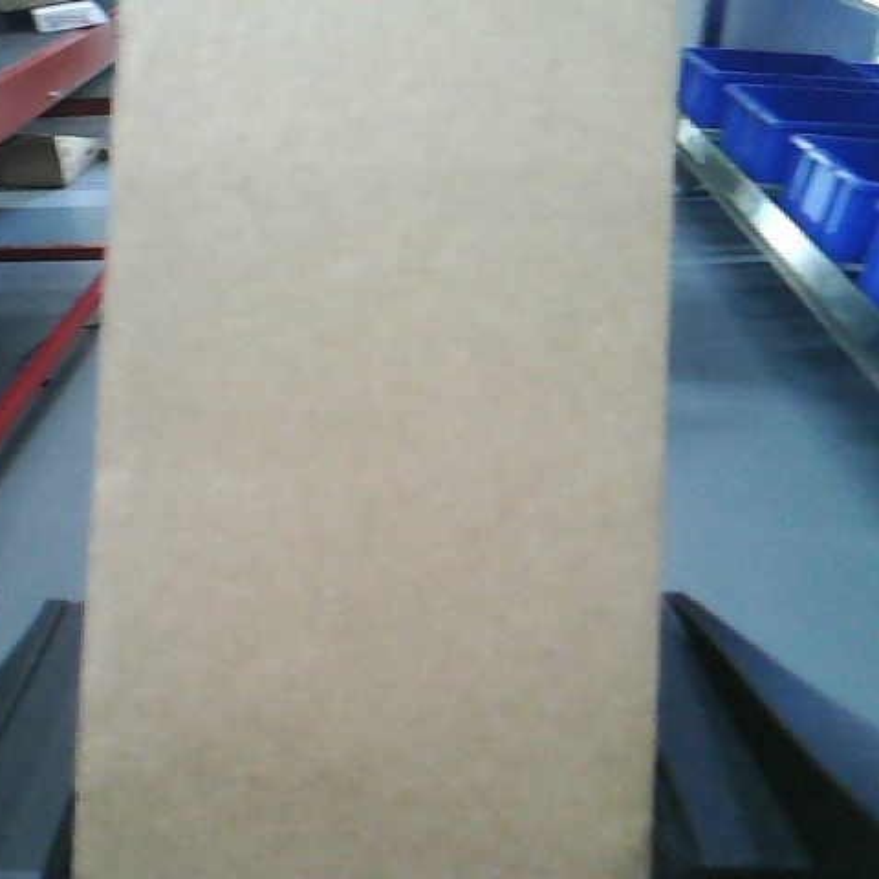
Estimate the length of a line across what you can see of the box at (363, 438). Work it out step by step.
Real size ~ 4.7 cm
Opposite edges: (97, 430), (662, 448)
Size in the image = sqrt((662 - 97)**2 + (448 - 430)**2) = 565 px
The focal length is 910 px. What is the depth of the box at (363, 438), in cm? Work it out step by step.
Depth = focal length * real size / size in the image = 910 * 4.7 / 565 = 7.6 cm
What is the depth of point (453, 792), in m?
0.075
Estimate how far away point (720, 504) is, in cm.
185.2
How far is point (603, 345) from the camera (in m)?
0.075
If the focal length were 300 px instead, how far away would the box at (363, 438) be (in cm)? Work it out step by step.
Depth = focal length * real size / size in the image = 300 * 4.7 / 565 = 2.5 cm
